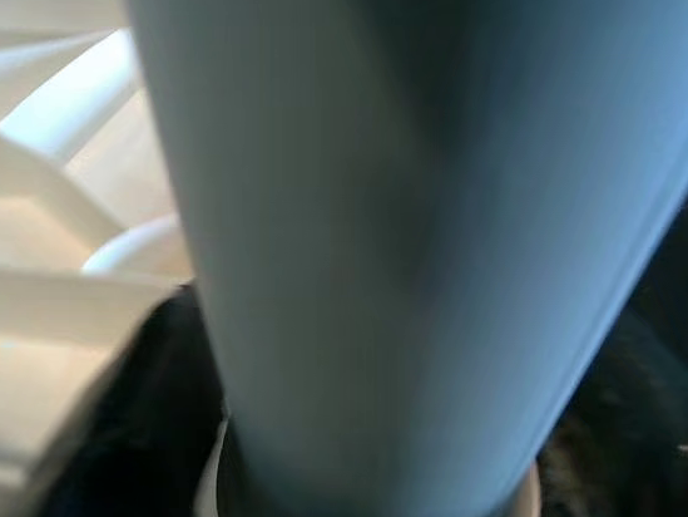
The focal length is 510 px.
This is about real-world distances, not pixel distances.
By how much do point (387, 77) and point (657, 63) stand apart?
2.2 centimetres

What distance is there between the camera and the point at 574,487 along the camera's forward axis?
6.3cm

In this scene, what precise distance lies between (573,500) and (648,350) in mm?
20

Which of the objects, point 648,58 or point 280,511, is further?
point 280,511

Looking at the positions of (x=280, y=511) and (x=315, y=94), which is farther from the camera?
(x=280, y=511)

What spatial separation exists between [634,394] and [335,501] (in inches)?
1.45

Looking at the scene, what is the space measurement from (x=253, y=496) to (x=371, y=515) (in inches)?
0.70

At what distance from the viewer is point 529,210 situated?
4.5 centimetres

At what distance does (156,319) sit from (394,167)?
0.043 m

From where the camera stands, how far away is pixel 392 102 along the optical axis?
0.040m

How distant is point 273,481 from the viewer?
0.208 feet

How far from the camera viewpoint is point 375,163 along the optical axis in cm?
4.3

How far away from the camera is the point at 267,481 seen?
6.4cm

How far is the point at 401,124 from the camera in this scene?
4.1 centimetres

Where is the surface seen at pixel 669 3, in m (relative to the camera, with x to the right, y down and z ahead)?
(0.024, -0.019, 0.038)

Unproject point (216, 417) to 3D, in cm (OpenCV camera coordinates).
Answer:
(-1.7, 2.1, 6.8)

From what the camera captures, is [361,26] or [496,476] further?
[496,476]

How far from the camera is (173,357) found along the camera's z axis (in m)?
0.065

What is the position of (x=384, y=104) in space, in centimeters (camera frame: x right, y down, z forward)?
(0.3, -1.2, 4.0)

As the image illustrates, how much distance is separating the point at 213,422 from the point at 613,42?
0.061 metres

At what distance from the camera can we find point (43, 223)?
17.4 centimetres
